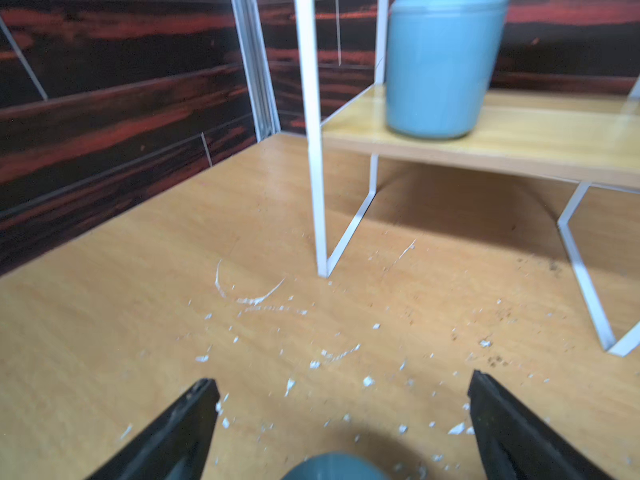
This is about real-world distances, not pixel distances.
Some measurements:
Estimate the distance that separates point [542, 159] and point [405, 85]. 10.4cm
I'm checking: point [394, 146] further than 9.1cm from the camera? yes
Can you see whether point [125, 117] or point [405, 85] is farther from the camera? point [125, 117]
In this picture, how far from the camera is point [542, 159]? 17.0cm
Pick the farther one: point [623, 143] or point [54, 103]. point [54, 103]
